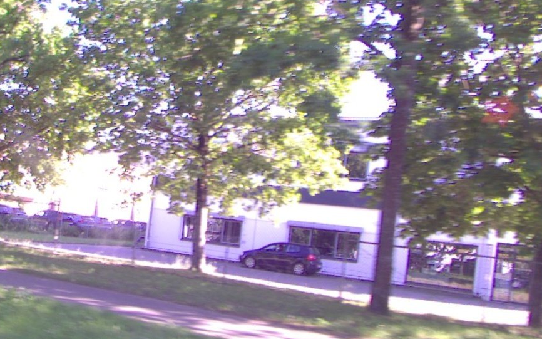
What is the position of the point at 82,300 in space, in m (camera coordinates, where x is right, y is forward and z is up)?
(-3.09, 9.67, -2.04)

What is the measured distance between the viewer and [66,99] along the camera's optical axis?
856 inches

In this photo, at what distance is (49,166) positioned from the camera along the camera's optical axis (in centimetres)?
2302

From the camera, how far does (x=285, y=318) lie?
1015cm

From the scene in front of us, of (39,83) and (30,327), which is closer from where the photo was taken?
(30,327)

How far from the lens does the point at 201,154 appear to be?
18417 mm

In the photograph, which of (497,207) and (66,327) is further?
(497,207)

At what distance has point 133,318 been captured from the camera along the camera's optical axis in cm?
782

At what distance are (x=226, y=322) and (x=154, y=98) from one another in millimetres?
7731

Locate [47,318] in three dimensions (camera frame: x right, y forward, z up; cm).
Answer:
(-278, 728, -178)

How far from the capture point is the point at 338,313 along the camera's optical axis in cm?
1146

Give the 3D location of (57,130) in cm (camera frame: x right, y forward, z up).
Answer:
(-787, 2221, 141)

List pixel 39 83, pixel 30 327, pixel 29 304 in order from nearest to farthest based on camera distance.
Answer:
pixel 30 327, pixel 29 304, pixel 39 83

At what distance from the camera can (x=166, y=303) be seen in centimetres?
1053

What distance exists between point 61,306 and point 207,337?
2422 millimetres

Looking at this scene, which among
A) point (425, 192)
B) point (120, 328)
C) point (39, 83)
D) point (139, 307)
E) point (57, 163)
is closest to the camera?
point (120, 328)

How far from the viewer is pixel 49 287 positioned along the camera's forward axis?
34.9ft

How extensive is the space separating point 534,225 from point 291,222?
1919 centimetres

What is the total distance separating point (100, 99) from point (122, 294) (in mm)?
9495

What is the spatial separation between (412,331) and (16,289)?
6.49 meters

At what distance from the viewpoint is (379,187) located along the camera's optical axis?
1471 cm

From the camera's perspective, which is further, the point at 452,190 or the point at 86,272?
the point at 452,190

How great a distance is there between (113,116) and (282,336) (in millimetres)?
9162
